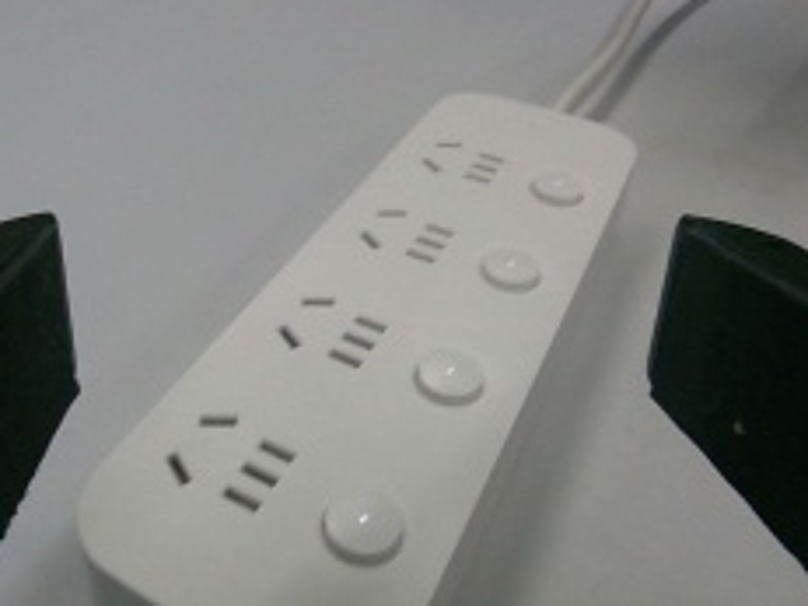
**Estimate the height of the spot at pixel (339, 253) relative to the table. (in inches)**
1.2 in

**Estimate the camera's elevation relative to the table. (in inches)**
6.2 in

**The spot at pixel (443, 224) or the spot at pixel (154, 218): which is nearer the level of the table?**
The spot at pixel (154, 218)

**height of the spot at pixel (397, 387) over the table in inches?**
1.2 in

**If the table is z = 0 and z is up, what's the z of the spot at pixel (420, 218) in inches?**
1.2 in

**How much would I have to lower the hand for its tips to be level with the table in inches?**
3.5 in

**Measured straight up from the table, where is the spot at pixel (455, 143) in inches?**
1.2 in

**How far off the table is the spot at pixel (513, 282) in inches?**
1.2 in

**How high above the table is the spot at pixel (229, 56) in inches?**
0.0 in

